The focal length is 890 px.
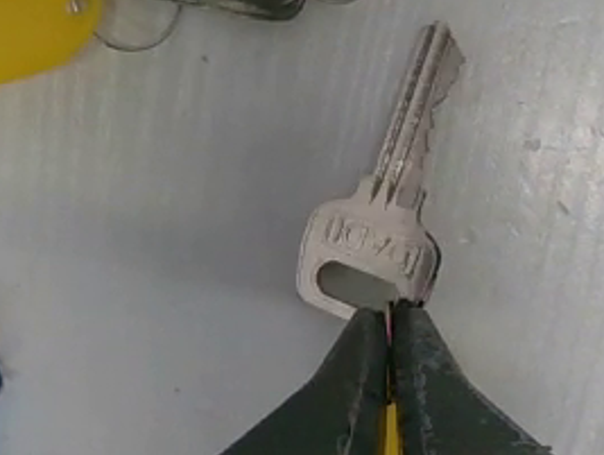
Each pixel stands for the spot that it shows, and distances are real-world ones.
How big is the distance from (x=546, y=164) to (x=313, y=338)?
2.03 inches

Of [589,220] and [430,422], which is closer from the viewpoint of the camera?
[430,422]

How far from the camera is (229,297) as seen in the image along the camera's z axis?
161 millimetres

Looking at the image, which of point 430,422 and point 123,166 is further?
point 123,166

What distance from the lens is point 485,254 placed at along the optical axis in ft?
0.506

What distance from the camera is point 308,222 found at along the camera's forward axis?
0.511 ft

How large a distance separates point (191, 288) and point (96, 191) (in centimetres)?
2.4

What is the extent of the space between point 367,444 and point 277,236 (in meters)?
0.071

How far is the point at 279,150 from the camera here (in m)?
0.155

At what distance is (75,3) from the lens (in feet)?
0.482

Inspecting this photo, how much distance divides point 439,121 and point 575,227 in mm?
30

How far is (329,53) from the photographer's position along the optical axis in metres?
0.151

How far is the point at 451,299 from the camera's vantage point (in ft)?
0.512

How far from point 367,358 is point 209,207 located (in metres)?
0.053

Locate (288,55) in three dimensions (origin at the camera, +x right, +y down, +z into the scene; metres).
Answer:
(-0.002, -0.029, 0.152)

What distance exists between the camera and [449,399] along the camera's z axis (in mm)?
101

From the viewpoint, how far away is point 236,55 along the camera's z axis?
153mm

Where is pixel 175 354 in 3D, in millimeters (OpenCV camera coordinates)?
(-22, 23, 164)

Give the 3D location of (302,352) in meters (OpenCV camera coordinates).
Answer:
(0.000, 0.022, 0.161)

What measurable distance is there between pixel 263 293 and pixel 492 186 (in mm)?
45
